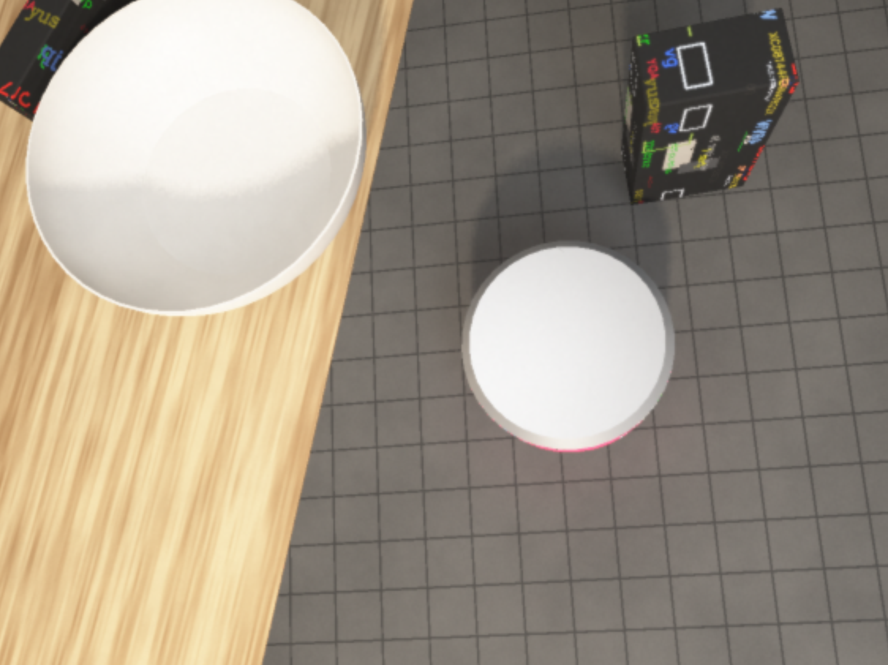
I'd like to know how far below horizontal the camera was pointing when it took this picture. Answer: Around 73 deg.
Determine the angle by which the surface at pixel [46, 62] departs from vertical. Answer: Around 0 deg.
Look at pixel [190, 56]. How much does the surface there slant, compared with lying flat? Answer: Around 46 deg.
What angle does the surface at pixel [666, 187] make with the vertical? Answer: Around 0 deg.
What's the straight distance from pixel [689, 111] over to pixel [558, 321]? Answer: Around 9 centimetres.
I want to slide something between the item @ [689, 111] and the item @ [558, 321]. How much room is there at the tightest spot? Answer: Around 3 centimetres.
